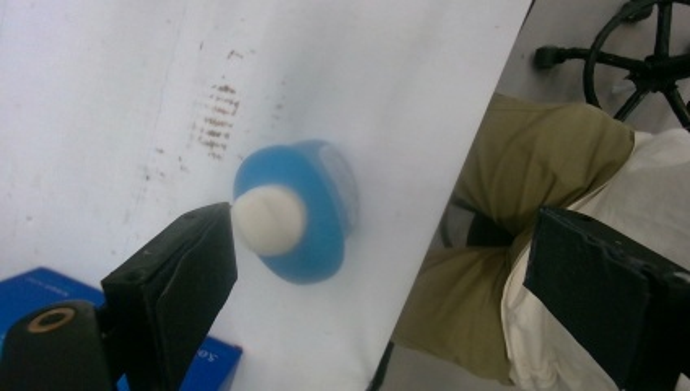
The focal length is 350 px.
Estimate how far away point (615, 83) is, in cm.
85.7
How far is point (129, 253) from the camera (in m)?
0.378
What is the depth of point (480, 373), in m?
0.479
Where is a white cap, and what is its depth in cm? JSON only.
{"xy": [269, 220], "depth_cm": 15.6}
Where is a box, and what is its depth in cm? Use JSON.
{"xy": [31, 285], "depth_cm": 35.5}
